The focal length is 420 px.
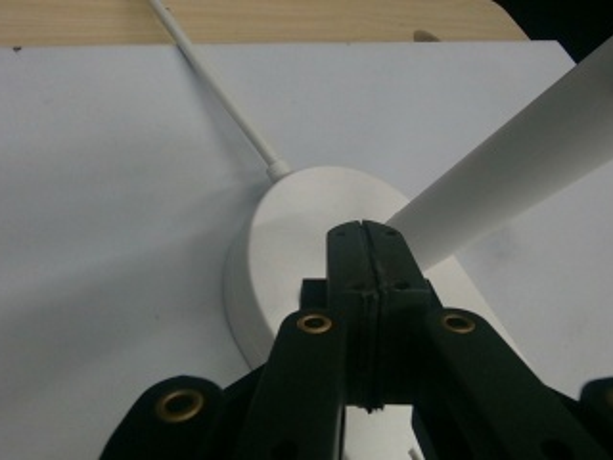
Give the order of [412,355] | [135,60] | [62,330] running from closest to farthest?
[412,355] → [62,330] → [135,60]

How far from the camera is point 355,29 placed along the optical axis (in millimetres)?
328

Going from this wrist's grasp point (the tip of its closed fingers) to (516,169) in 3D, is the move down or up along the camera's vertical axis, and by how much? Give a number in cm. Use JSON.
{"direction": "up", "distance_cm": 2.2}

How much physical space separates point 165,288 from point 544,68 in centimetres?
47.0

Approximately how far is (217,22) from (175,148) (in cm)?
12.1

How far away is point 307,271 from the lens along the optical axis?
0.484 feet

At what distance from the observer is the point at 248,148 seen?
0.202 meters

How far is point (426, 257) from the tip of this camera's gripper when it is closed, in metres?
0.020

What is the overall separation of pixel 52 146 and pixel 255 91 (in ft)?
0.339

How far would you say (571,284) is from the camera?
27.6cm

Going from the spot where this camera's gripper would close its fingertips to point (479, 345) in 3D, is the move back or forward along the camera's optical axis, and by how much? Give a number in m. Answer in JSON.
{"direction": "back", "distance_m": 0.049}

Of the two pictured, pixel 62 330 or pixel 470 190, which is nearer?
pixel 470 190

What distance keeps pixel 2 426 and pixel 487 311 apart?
176 millimetres

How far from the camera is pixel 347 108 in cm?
25.3

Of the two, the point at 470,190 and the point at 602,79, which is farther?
the point at 470,190

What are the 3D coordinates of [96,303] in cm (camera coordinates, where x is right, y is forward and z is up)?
(-7.0, 14.2, -2.5)

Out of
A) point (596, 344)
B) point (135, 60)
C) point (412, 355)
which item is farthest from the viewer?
point (596, 344)

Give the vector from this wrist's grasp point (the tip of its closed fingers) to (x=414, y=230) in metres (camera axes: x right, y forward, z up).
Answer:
(0.017, 0.004, 0.007)

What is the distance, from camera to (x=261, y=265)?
0.141 meters

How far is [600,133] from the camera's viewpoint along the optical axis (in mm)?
84

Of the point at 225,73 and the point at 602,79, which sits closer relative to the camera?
the point at 602,79

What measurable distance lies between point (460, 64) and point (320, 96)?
6.92 inches

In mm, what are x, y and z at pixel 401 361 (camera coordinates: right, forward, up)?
(18, 77, -25)

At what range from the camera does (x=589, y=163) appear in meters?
0.091

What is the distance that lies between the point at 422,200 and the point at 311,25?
0.230 metres

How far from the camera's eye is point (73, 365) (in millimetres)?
131

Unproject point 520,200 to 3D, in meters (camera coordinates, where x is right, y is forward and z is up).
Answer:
(0.054, 0.103, 0.008)
